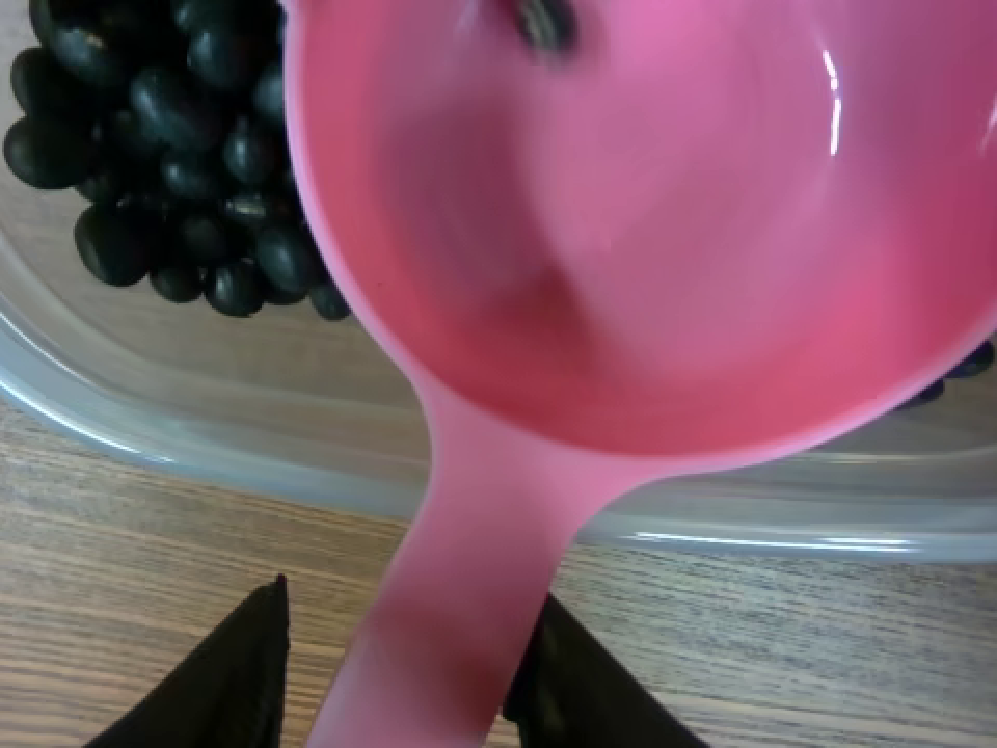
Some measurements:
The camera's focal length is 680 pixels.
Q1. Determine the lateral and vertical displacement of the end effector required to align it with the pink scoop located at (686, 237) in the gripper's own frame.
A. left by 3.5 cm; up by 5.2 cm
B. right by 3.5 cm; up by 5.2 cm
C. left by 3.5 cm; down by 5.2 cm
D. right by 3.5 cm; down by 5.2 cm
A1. B

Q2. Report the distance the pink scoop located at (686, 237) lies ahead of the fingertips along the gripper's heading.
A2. 1.1 cm.

